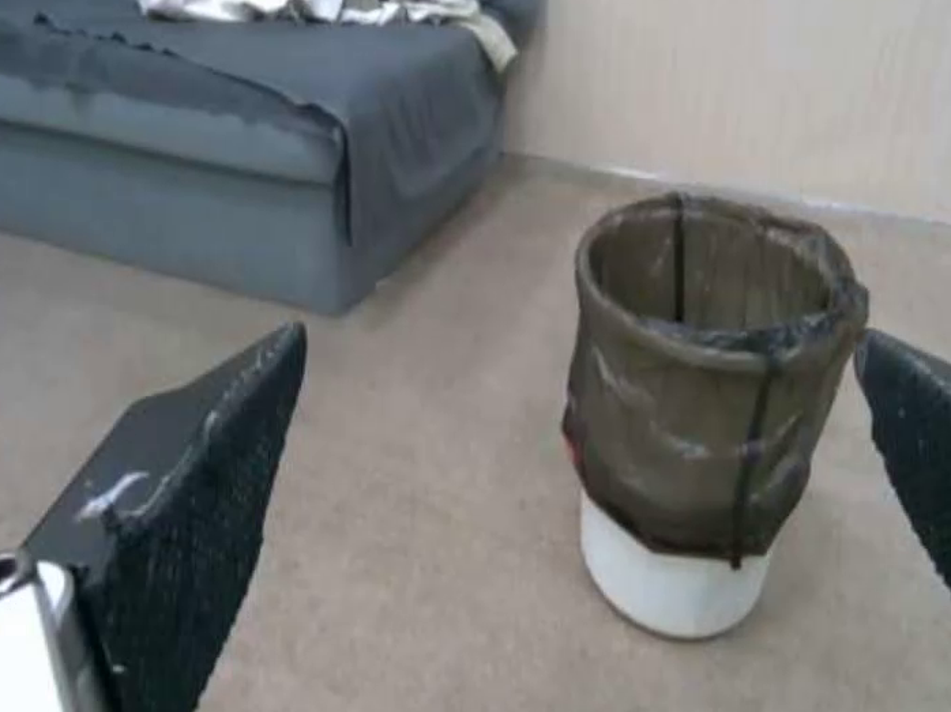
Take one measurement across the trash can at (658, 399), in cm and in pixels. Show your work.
Physical span: about 21.8 cm
Opposite edges: (570, 365), (812, 458)
Span in the image = sqrt((812 - 570)^2 + (458 - 365)^2) = 259 px
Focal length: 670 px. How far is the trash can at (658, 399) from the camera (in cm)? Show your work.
Depth = focal length * physical span / span in the image = 670 * 21.8 / 259 = 56.4 cm
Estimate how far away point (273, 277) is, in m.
1.051
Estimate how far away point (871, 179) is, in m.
1.455
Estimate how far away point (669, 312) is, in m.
0.727
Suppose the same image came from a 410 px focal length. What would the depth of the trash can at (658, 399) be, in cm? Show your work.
Depth = focal length * physical span / span in the image = 410 * 21.8 / 259 = 34.5 cm
